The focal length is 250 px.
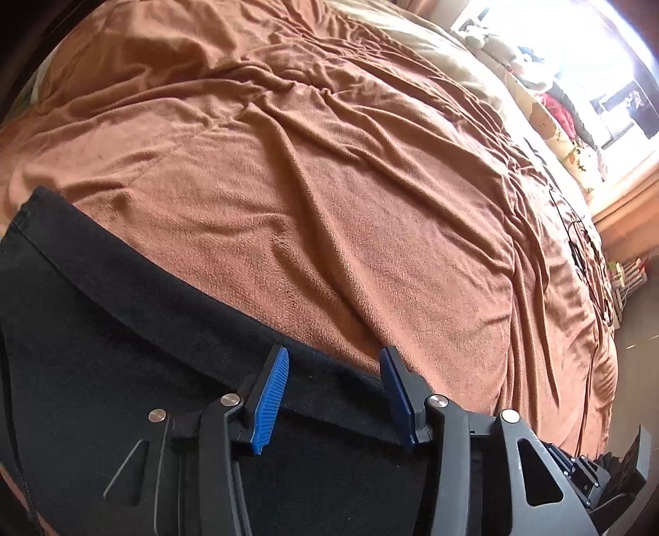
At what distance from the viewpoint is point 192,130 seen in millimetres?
192

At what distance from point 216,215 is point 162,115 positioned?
0.170 m

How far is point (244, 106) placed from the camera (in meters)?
0.227

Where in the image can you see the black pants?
[103,351]

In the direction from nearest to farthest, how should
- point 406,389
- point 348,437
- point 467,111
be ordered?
point 406,389 < point 348,437 < point 467,111

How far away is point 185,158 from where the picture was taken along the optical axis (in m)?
0.178

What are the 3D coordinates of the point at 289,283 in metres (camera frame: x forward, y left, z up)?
(0.169, 0.028, 0.001)

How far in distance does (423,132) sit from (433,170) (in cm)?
6.7

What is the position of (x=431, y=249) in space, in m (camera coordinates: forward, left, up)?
(0.232, -0.098, 0.035)

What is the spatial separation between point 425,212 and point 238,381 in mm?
237

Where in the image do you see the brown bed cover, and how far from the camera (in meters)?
(350, 205), 0.216 meters

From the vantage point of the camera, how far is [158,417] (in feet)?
0.225

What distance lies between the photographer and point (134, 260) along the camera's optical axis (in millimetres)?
121

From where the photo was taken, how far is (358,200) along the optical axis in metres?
0.222

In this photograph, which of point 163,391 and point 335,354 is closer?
point 163,391

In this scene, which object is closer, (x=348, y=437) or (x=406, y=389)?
(x=406, y=389)

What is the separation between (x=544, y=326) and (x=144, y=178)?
1.633 ft

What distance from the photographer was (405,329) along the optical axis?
188mm

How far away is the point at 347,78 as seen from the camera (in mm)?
276
